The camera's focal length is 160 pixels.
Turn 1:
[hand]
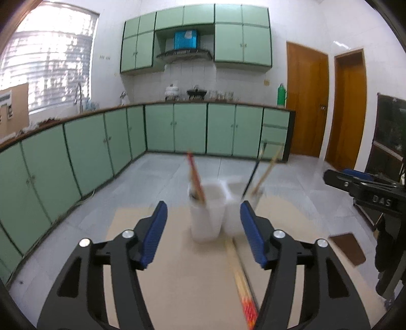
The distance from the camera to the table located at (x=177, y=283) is 0.7 ft.
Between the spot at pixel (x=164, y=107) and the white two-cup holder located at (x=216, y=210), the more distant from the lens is the spot at pixel (x=164, y=107).
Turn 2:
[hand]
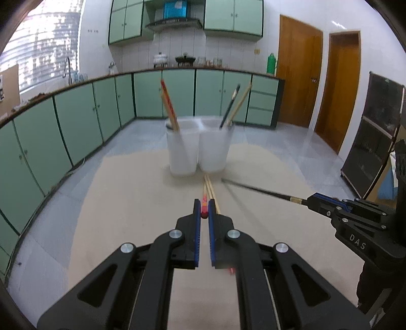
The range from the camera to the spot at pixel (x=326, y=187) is 3.7 ft.
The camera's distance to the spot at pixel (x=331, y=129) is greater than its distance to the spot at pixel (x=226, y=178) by 5.2 ft.
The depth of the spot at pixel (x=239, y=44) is 6.2 ft.
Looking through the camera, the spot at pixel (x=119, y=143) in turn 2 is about 5.2 ft away.
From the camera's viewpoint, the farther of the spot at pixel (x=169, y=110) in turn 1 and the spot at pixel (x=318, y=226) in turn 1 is the spot at pixel (x=169, y=110) in turn 1.
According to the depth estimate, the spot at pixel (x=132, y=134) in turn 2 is 5.8 ft from the camera.
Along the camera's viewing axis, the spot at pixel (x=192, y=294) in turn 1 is 0.7 ft out.
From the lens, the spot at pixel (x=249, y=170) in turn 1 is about 6.1 ft away.
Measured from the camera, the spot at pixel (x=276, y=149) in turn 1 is 6.6 ft away.
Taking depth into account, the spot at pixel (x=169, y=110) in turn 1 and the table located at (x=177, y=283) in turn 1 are 7.0 ft apart.
